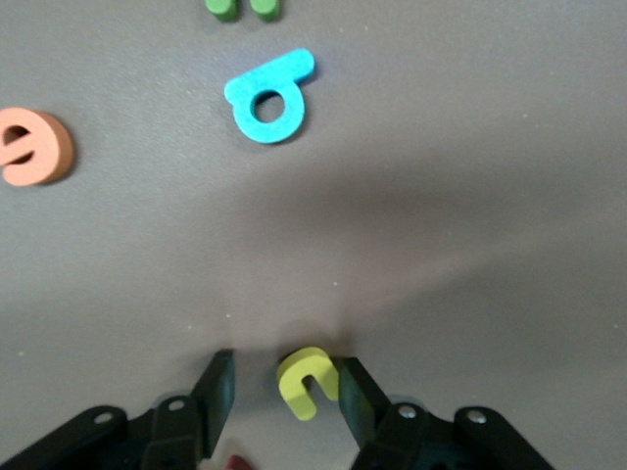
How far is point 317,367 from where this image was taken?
0.15 metres

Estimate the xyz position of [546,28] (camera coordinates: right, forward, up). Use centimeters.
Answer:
(8.0, 13.0, 7.2)

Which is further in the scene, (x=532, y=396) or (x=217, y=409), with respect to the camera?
(x=532, y=396)

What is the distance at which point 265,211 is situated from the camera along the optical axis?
142 millimetres

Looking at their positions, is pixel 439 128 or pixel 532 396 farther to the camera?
pixel 532 396

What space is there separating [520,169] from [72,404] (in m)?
0.20

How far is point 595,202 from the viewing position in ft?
0.47

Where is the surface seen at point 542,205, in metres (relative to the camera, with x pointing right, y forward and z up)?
(0.085, 0.142, 0.012)

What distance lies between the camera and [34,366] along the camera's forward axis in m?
0.15

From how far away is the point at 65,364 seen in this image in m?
0.15

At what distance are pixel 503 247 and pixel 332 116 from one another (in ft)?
0.27

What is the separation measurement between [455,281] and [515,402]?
62mm

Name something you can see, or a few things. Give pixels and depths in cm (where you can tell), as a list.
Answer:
- green u-shaped letter (266, 8)
- orange letter (34, 147): 12.9 cm

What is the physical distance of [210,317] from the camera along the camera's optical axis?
0.15 m

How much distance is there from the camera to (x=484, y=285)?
0.488 feet

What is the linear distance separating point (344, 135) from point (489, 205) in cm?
6.1

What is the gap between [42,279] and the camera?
0.15 meters
